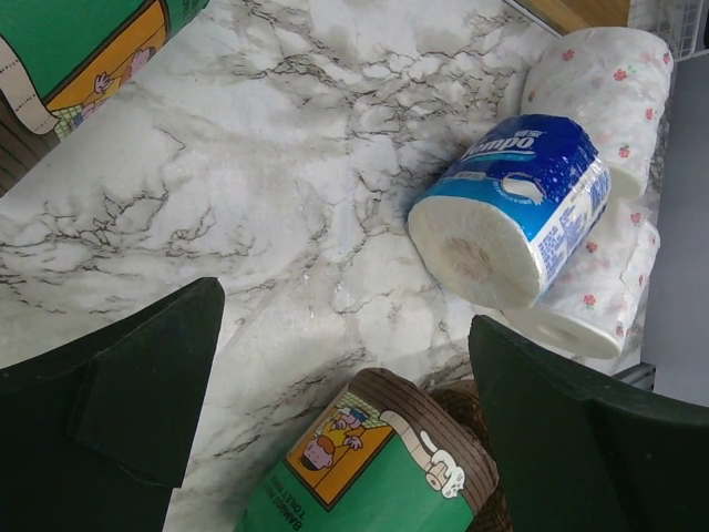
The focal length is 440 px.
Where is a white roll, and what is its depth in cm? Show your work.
Location: (604, 78)
Endpoints: (525, 88), (658, 121)
Size in the image = sqrt((658 - 525)^2 + (121 - 88)^2) = 137 px
Actual size: about 10.8 cm
Distance = focal length * actual size / size in the image = 440 * 10.8 / 137 = 34.7 cm
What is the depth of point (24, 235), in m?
0.20
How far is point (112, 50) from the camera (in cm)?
14.2
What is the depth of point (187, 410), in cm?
11.8
